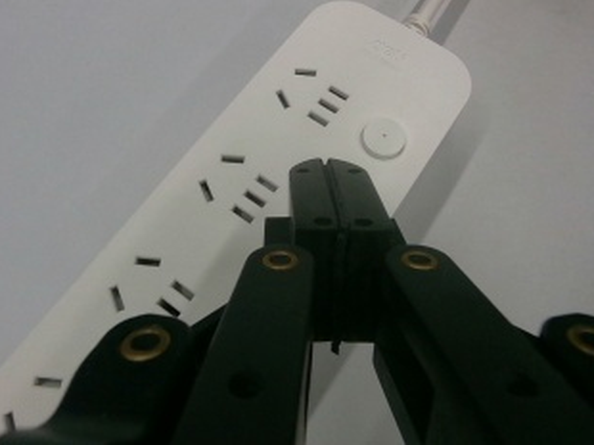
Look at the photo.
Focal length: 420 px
For my lab report, what is the width of the round button at (384,137), in meters? Tell me briefly. Answer: About 0.015m across.
Camera-to-round button at (384,137) range, in meters? Answer in a sentence. Answer: The depth is 0.140m.
